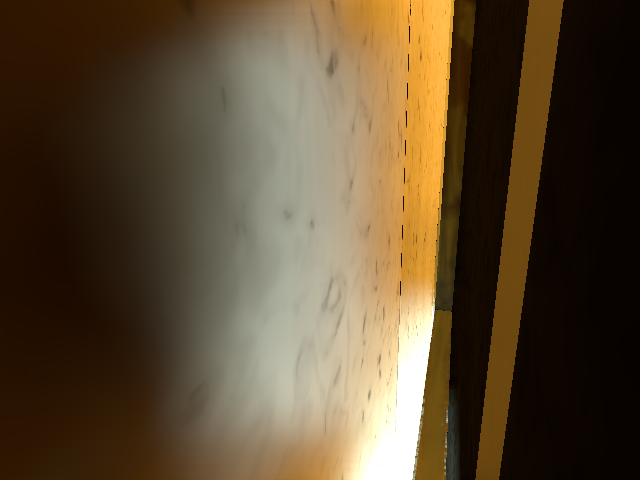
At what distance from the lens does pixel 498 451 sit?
0.221 meters

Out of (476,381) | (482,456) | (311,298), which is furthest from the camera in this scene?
(476,381)

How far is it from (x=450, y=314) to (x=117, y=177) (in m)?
2.249

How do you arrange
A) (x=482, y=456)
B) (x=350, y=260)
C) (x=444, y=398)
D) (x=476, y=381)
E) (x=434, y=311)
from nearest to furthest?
(x=350, y=260) → (x=482, y=456) → (x=476, y=381) → (x=444, y=398) → (x=434, y=311)

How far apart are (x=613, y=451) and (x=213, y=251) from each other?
0.102 metres

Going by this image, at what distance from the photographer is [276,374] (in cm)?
14.8

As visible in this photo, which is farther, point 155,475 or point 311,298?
point 311,298

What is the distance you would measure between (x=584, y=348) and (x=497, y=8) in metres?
0.512

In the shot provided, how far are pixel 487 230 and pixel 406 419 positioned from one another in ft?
1.792

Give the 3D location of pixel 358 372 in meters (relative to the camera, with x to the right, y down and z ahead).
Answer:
(0.030, 0.104, 0.295)

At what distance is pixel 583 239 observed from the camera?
105mm

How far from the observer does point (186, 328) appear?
9.5cm

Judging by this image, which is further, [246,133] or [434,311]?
[434,311]

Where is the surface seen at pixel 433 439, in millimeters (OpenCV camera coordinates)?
(387, 680, 1284)

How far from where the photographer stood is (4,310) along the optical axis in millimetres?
55

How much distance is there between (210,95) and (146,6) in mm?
24

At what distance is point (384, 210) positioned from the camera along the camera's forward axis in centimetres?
35.6

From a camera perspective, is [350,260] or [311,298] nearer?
[311,298]

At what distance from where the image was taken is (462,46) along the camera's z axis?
179.8 centimetres

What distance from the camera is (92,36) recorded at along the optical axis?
6.5 centimetres

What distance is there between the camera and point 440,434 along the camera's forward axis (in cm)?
130.4

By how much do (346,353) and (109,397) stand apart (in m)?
0.195

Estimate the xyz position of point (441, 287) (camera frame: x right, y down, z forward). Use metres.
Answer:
(0.694, 0.271, 2.152)
